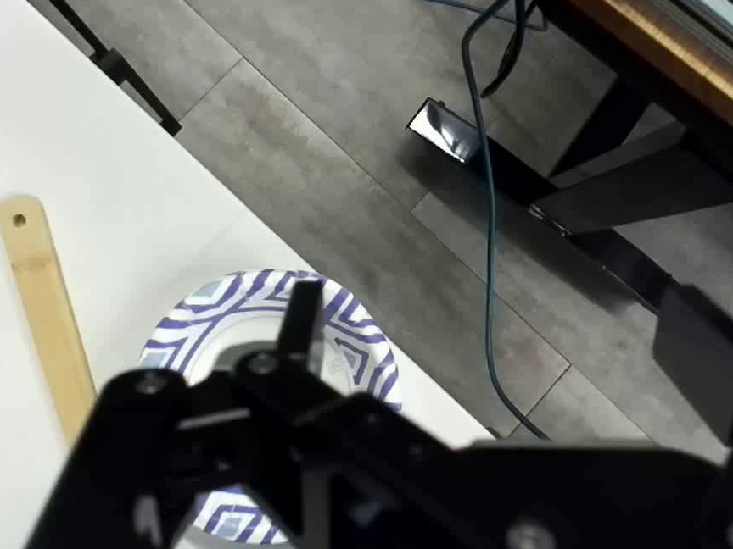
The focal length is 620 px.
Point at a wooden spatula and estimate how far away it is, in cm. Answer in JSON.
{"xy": [47, 312], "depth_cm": 36.8}
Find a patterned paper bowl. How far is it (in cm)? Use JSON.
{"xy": [368, 353], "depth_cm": 36.0}
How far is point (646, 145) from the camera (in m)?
0.73
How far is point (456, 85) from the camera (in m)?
1.30
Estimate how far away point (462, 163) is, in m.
1.16
